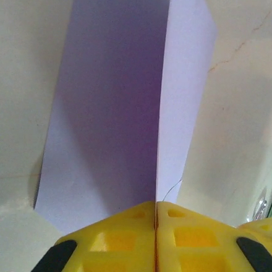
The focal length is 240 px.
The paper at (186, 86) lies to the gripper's right.
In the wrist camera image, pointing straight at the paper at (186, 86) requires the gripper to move up.
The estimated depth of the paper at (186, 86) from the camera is 14.3 cm.
